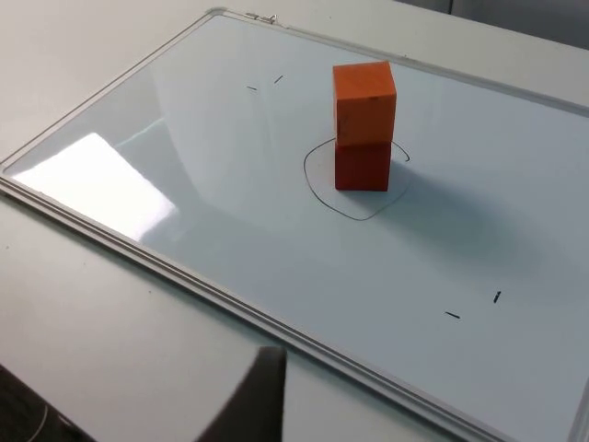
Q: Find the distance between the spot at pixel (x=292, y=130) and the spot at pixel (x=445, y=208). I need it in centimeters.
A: About 18.6 centimeters.
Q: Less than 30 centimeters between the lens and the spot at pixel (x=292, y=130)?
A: No
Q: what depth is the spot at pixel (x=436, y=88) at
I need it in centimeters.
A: Approximately 63.3 centimeters.
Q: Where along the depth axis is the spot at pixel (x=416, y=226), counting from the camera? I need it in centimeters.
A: Approximately 49.9 centimeters.
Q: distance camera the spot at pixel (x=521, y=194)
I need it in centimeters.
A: Roughly 51.7 centimeters.
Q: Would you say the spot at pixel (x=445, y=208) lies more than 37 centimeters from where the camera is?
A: Yes
